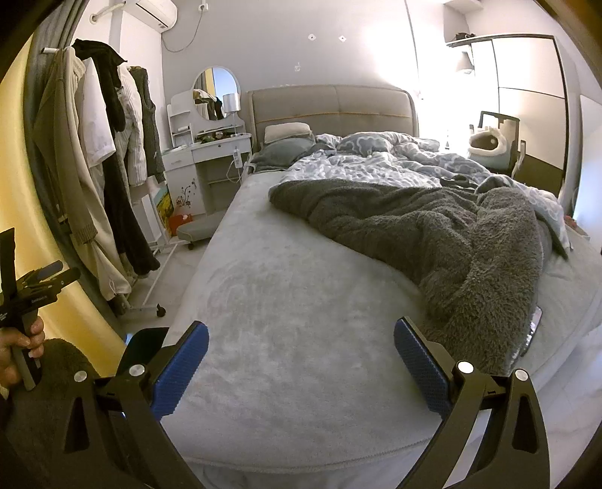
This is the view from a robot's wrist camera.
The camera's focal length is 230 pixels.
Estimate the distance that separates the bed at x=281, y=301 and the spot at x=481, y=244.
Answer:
0.312 m or so.
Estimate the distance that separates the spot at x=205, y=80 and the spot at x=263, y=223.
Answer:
1.824 m or so.
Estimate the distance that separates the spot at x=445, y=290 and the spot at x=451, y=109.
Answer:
2.473 m or so.
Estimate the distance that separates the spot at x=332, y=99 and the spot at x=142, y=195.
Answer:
1.620 m or so.
